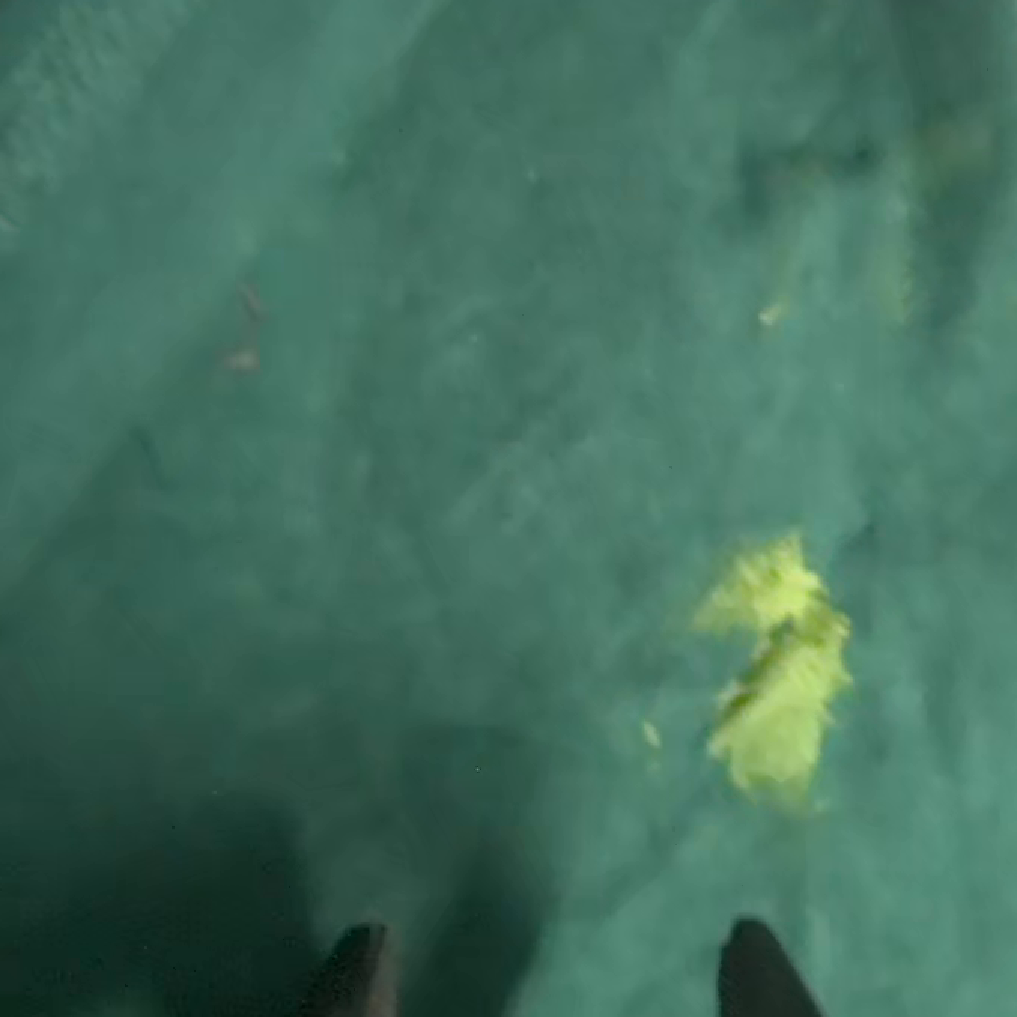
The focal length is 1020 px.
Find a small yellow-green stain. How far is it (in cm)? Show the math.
Location: (775, 602)
Opposite edges: (762, 545), (793, 805)
Size in pixels = sqrt((793 - 762)**2 + (805 - 545)**2) = 262 px
Real size ~ 2.9 cm
Depth = focal length * real size / size in pixels = 1020 * 2.9 / 262 = 11.3 cm
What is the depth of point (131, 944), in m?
0.093
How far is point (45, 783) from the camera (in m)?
0.089
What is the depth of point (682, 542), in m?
0.117
